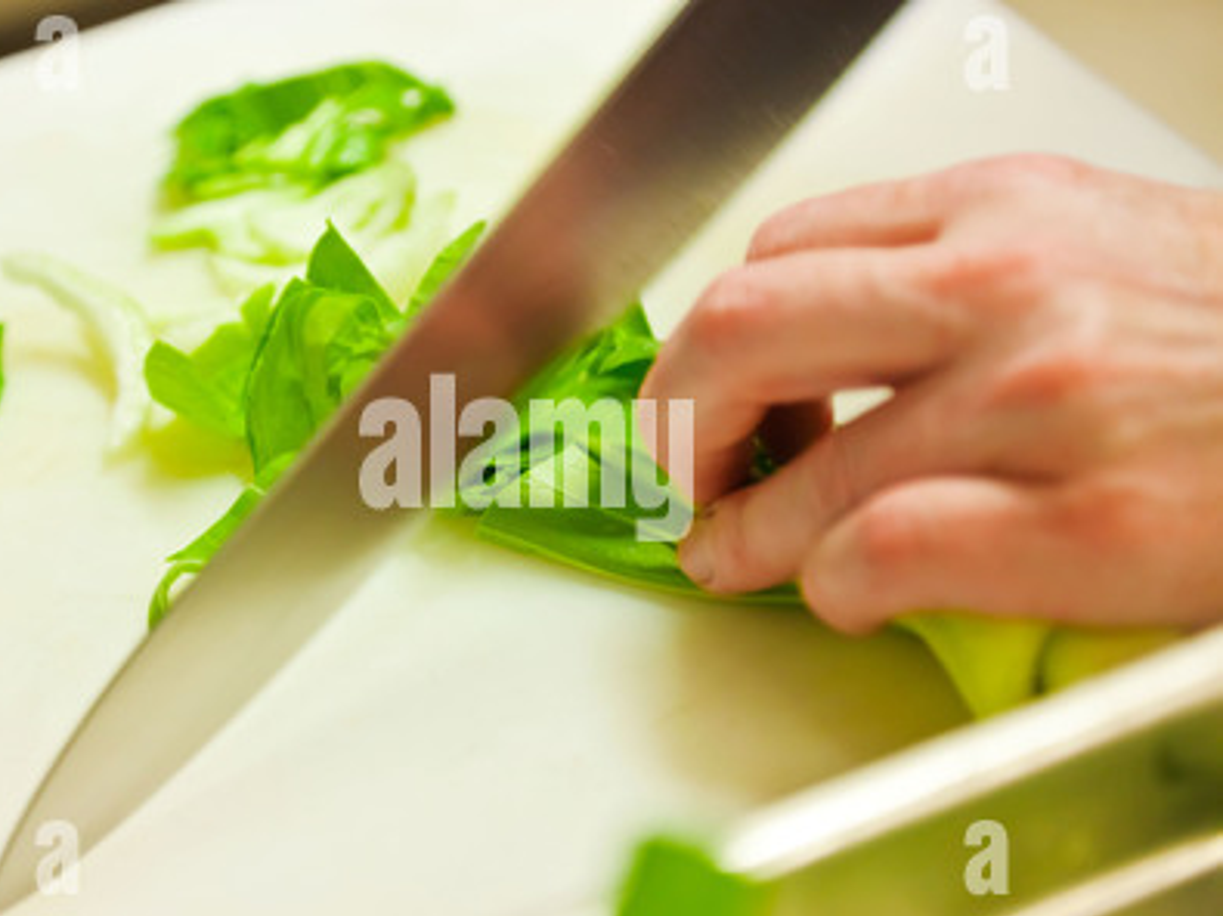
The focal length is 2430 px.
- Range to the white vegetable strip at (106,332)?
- The white vegetable strip at (106,332) appears at a camera distance of 612 millimetres.
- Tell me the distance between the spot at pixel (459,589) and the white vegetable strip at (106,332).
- The Euclidean distance from the spot at pixel (459,589) to the white vegetable strip at (106,332) measures 126 millimetres.
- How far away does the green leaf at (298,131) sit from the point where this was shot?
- The green leaf at (298,131) lies at roughly 671 millimetres from the camera.
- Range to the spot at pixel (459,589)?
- The camera sees the spot at pixel (459,589) at a depth of 549 millimetres.
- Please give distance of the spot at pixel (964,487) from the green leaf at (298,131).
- The 3D distance between the spot at pixel (964,487) and the green leaf at (298,131) comes to 269 millimetres.
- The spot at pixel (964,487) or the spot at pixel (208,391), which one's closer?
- In the depth comparison of the spot at pixel (208,391) and the spot at pixel (964,487), the closer one is the spot at pixel (964,487).
